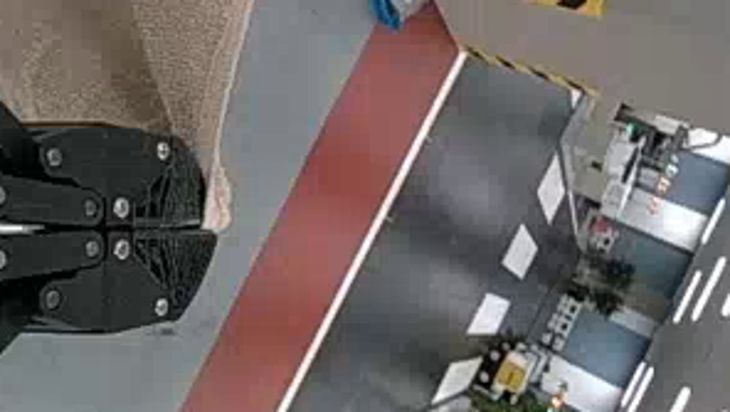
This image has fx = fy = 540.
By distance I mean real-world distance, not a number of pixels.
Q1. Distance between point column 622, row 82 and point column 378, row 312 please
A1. 2.09 metres

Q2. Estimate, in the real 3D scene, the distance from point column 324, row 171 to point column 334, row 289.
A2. 0.82 metres

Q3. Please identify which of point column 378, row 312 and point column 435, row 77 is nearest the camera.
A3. point column 435, row 77

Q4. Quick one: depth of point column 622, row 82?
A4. 2.34 metres

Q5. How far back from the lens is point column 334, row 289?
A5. 2.93 metres

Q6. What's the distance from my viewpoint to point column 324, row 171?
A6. 2.38 metres

